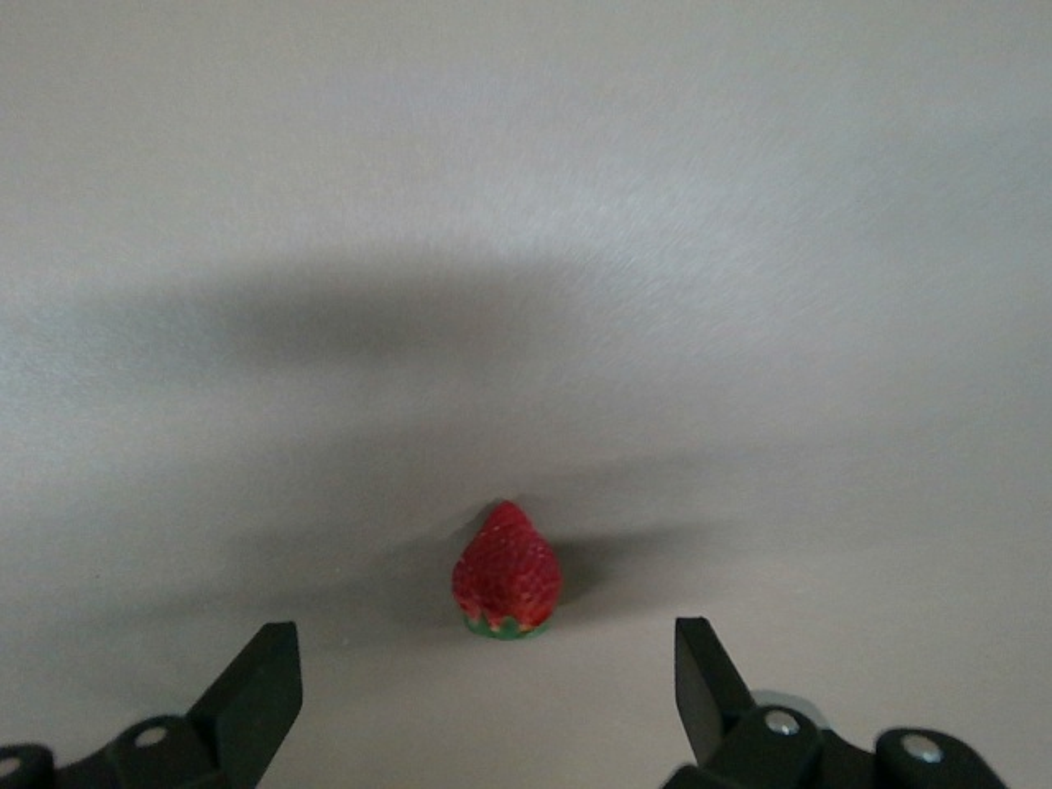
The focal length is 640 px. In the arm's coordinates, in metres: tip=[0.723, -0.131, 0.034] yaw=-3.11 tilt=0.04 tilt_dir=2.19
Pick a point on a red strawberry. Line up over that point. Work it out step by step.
Red strawberry: at (505, 574)
Spot straight below the gripper: (490, 601)
Gap right in the picture ≈ 0.004 m
Gap up in the picture ≈ 0.007 m
Picture right, in the arm's axes = (cos(yaw), sin(yaw)) = (cos(-3.11), sin(-3.11)) = (-1.000, -0.032)
Picture up, in the arm's axes = (-sin(yaw), cos(yaw)) = (0.032, -1.000)
Move = gap right × picture right + gap up × picture up = 0.004 × (-1.000, -0.032) + 0.007 × (0.032, -1.000) = (-0.004, -0.007) m
New position = tip + move = (0.723, -0.131) + (-0.004, -0.007) = (0.719, -0.138) m
Distance to move = √((-0.004)² + (-0.007)²) = 0.008 m
Already lined up (within 0.02 m)? 0.008 < 0.02, so yes
